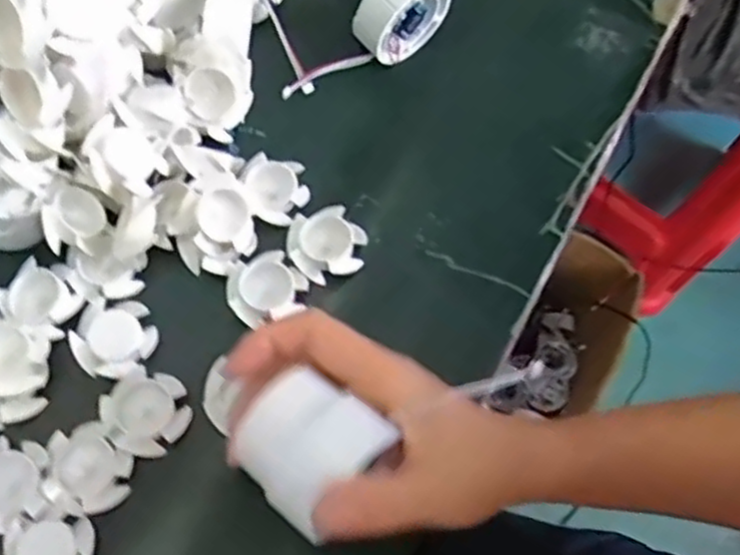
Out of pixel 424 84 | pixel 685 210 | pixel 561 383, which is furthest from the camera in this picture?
pixel 685 210

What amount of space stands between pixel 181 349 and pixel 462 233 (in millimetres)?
298

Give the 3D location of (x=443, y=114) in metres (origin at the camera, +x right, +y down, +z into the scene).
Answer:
(0.050, -0.114, 0.511)

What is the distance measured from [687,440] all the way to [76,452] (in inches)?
11.02

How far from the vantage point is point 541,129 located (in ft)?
1.60

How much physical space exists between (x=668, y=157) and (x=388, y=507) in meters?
1.42

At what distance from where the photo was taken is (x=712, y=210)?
109.8cm

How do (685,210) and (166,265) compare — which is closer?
(166,265)

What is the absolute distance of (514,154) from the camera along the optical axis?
0.52 metres

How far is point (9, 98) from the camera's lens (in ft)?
1.07

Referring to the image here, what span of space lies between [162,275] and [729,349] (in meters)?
1.44

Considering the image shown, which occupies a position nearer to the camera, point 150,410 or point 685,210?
point 150,410

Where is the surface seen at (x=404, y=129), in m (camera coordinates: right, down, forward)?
(0.024, -0.110, 0.535)

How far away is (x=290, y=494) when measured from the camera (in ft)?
0.89

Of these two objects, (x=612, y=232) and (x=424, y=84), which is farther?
(x=612, y=232)

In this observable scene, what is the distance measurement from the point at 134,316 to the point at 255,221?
82 millimetres

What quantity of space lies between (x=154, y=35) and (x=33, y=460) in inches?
9.03

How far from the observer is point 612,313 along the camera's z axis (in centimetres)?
94.8

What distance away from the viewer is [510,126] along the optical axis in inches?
19.54

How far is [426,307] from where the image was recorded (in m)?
0.39

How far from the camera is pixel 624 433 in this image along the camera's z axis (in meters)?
0.34

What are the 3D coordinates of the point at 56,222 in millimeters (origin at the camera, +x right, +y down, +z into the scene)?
(-154, -27, 330)

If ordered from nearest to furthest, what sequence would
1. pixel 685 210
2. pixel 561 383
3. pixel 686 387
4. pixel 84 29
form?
pixel 84 29, pixel 561 383, pixel 685 210, pixel 686 387
